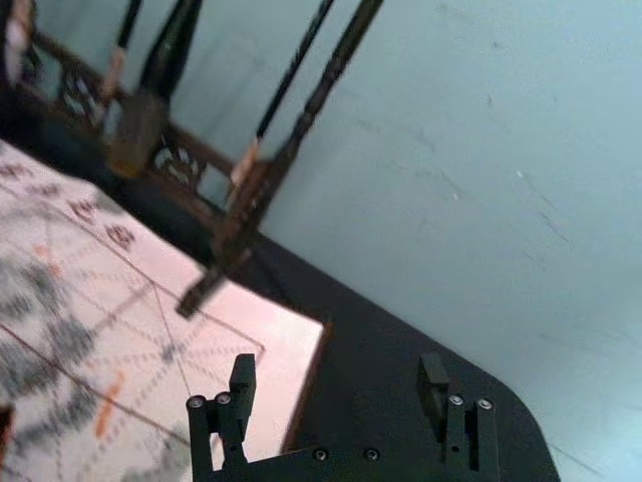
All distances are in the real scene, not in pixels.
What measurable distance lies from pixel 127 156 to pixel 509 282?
391mm

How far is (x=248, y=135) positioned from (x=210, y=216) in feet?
0.47

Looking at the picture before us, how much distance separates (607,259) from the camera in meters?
0.40

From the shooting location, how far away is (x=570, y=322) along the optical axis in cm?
43.6

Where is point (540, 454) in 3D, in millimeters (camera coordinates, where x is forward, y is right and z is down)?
(393, 223, 214)

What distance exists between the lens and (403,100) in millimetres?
379

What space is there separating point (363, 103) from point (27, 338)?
326 mm

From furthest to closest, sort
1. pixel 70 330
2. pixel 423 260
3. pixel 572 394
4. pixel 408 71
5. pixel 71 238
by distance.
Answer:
pixel 572 394 > pixel 423 260 > pixel 408 71 > pixel 71 238 > pixel 70 330

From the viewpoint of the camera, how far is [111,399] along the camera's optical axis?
221 mm

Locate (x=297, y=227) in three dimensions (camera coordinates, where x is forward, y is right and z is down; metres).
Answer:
(0.445, -0.024, -0.015)

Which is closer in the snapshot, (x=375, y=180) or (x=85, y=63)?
(x=85, y=63)

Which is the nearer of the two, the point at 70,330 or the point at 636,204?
the point at 70,330

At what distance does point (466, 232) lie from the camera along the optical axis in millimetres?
417

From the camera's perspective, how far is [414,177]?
40.4cm

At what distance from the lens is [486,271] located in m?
0.43

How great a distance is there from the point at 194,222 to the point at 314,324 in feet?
0.52

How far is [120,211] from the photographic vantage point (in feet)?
1.12

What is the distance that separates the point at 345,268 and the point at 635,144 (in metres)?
0.30

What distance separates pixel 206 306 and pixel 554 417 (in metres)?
0.45

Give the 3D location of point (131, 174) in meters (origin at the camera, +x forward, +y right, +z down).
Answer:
(0.303, -0.144, -0.052)

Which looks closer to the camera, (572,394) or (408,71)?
(408,71)

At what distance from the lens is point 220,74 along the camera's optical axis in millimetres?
403

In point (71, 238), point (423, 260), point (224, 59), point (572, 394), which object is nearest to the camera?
point (71, 238)
